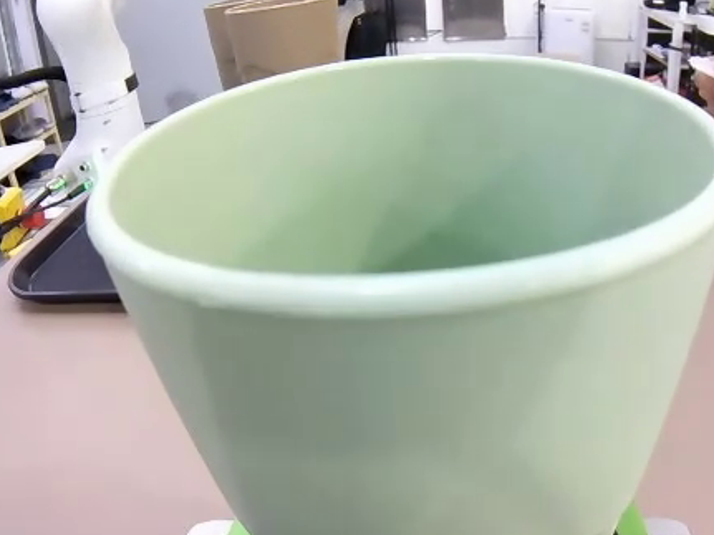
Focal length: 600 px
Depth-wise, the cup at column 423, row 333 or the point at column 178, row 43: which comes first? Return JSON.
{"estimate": "cup at column 423, row 333"}
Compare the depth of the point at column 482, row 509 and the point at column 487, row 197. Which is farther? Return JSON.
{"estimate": "point at column 487, row 197"}
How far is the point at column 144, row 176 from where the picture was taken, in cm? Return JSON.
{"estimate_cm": 8.5}
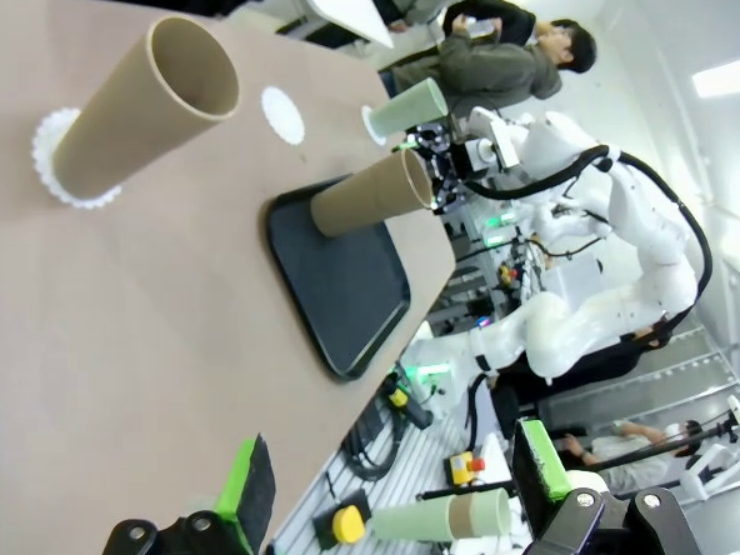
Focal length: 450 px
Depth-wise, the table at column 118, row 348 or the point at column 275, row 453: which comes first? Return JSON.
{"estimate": "table at column 118, row 348"}
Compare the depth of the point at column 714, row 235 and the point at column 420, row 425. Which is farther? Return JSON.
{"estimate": "point at column 714, row 235"}
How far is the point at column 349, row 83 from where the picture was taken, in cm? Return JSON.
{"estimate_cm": 90.5}
